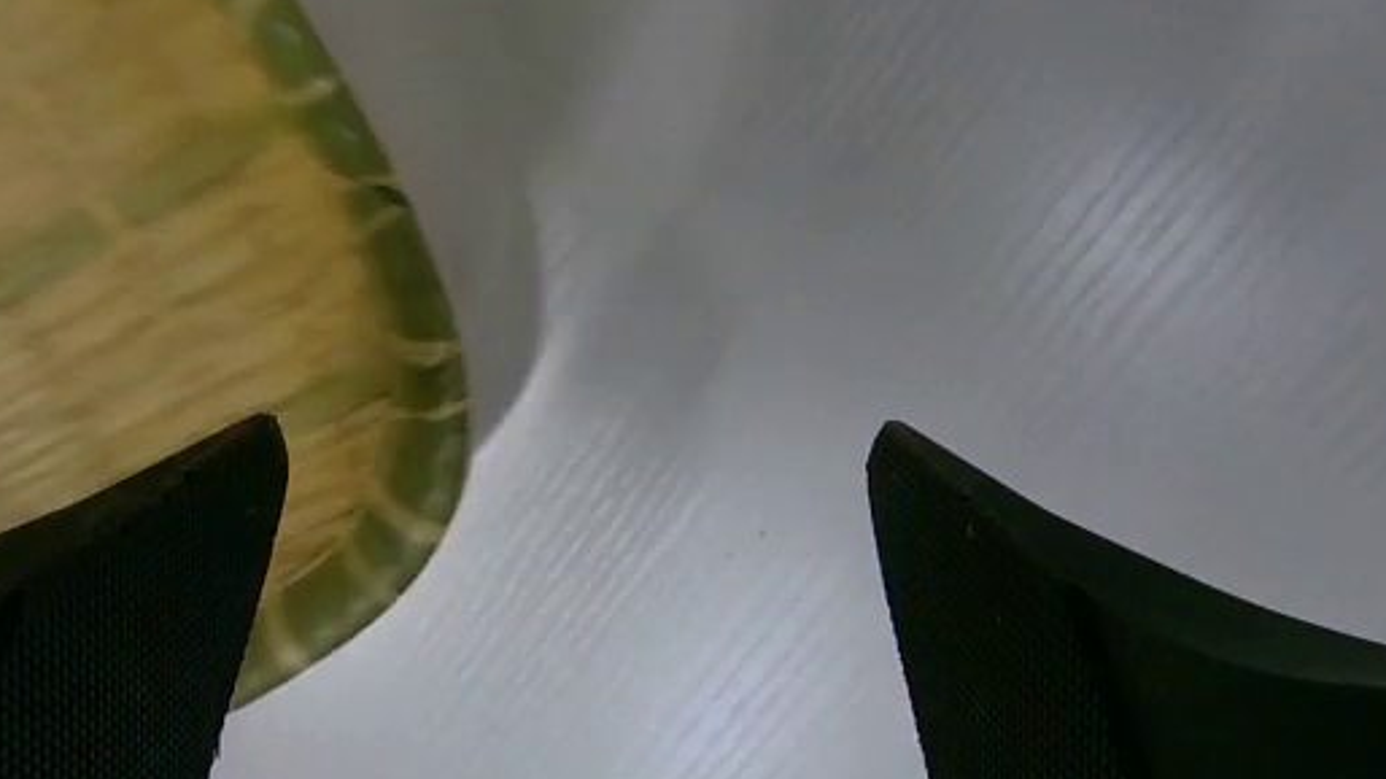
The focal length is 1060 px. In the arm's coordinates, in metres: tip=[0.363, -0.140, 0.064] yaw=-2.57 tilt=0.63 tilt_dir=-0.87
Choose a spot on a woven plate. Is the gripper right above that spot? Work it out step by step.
Woven plate: at (71, 214)
Where the gripper would land: (604, 363)
Gap right in the picture ≈ -0.093 m
Gap up in the picture ≈ 0.027 m
Picture right, in the arm's axes = (cos(yaw), sin(yaw)) = (cos(-2.57), sin(-2.57)) = (-0.841, -0.541)
Picture up, in the arm's axes = (-sin(yaw), cos(yaw)) = (0.541, -0.841)
Move = gap right × picture right + gap up × picture up = -0.093 × (-0.841, -0.541) + 0.027 × (0.541, -0.841) = (0.093, 0.028) m
Goal = tip + move = (0.363, -0.140) + (0.093, 0.028) = (0.456, -0.112) m
Length of the move = √(0.093² + 0.028²) = 0.097 m
Lined up (within 0.02 m)? 0.097 ≥ 0.02, so no
